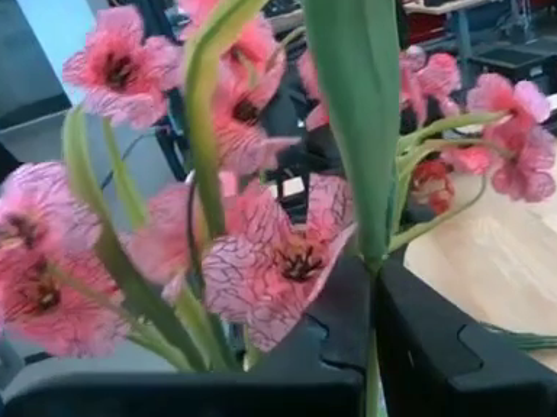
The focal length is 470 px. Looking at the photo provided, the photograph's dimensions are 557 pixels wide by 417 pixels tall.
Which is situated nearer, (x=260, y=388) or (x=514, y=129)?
(x=260, y=388)

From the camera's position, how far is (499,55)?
2406mm

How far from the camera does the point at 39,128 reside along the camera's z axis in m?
4.856

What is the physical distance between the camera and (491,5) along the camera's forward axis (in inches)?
128.45

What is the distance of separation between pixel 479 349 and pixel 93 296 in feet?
0.304

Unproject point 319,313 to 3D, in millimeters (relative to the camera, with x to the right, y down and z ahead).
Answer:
(7, 17, 76)

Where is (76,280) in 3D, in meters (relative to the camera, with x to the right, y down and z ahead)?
(-0.048, 0.017, 0.119)

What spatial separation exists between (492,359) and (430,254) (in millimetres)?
584

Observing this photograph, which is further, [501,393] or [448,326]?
[448,326]

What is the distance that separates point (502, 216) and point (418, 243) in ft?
0.407

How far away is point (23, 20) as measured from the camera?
4.539 m

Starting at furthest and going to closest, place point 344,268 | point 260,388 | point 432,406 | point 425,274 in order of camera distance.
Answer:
point 425,274 > point 344,268 > point 432,406 > point 260,388

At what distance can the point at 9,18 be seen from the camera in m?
4.492

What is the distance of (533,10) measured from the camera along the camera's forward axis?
13.394 ft

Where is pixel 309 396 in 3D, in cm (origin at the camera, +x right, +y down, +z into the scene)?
(0.2, 1.4, 3.6)

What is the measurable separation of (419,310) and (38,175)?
9.2cm

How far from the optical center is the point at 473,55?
2.556m

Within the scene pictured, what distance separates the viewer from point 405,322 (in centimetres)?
7.7

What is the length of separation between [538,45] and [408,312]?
2.759 m

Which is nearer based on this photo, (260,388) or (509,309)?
(260,388)

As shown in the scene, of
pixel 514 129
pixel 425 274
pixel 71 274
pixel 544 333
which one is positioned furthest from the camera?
pixel 425 274

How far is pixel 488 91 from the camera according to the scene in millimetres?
180
